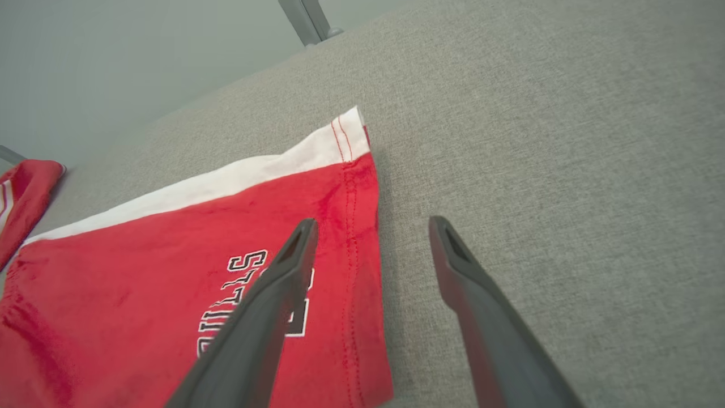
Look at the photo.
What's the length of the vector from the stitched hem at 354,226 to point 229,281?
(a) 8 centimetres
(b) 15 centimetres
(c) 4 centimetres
a
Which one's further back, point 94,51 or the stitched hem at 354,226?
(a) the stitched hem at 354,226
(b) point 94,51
b
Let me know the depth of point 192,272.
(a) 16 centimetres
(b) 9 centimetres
a
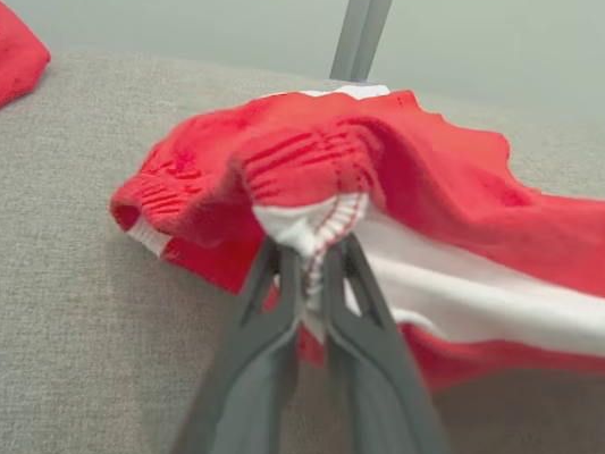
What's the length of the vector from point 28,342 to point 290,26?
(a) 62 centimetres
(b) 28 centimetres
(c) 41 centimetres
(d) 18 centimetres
a
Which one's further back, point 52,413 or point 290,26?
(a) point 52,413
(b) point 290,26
b
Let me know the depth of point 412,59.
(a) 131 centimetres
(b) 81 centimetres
b
